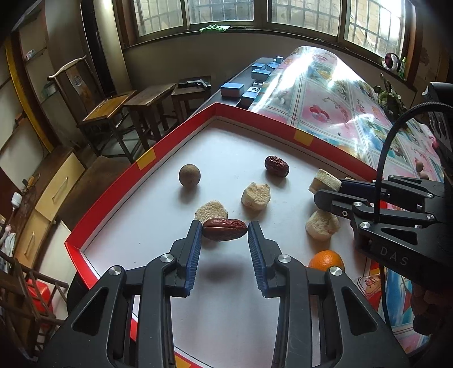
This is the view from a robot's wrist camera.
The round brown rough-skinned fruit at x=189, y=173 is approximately 2 centimetres in width.
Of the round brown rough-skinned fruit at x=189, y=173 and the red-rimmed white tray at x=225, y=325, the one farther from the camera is the round brown rough-skinned fruit.
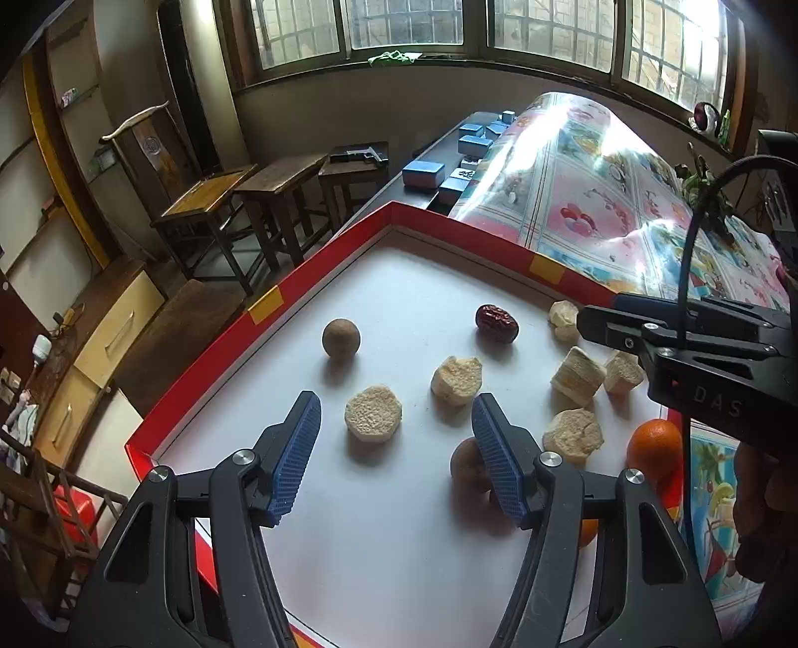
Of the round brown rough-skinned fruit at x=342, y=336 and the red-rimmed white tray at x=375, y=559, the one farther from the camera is the round brown rough-skinned fruit.
